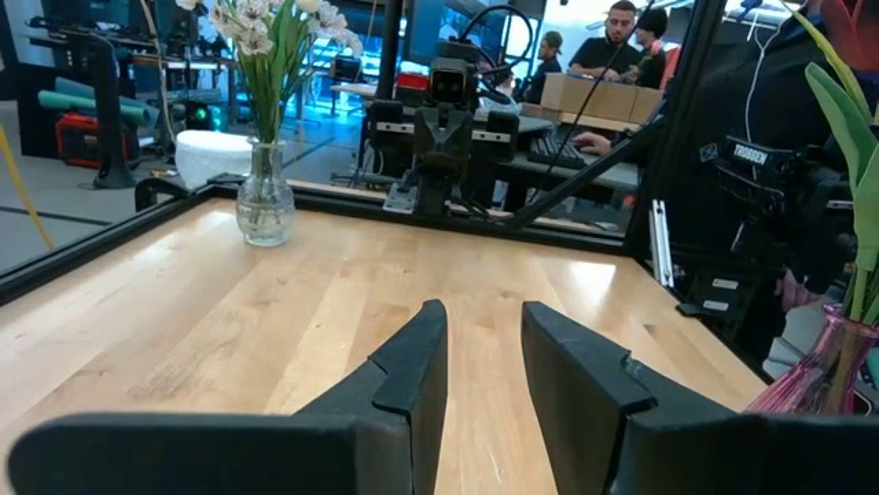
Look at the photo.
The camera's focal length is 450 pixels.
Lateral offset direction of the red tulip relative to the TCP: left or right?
right
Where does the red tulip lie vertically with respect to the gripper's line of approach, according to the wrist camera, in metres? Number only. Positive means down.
-0.075
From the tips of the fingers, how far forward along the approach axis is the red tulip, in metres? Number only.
0.124
